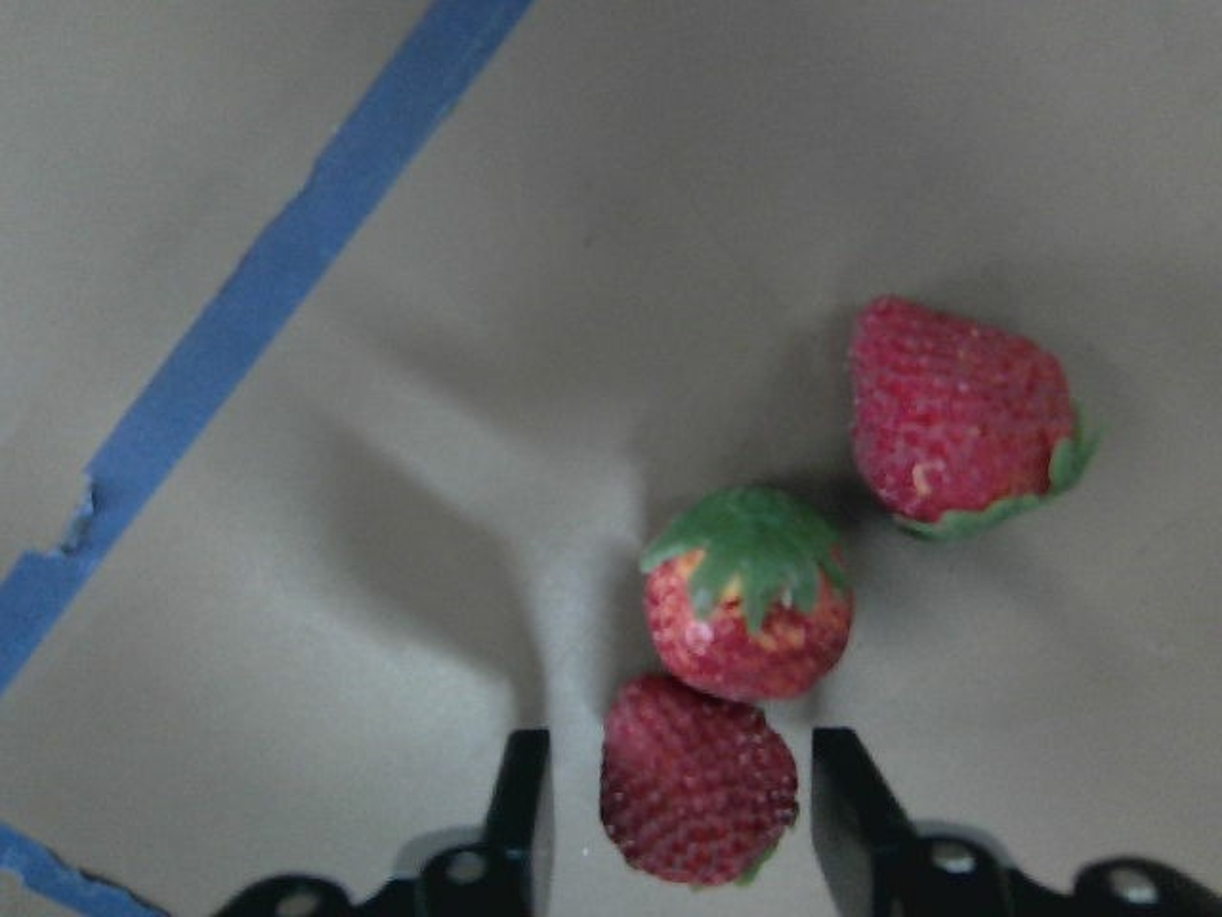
the strawberry @ 697,801 - width = 0.03 m
the strawberry @ 697,801 depth from viewpoint = 0.13 m
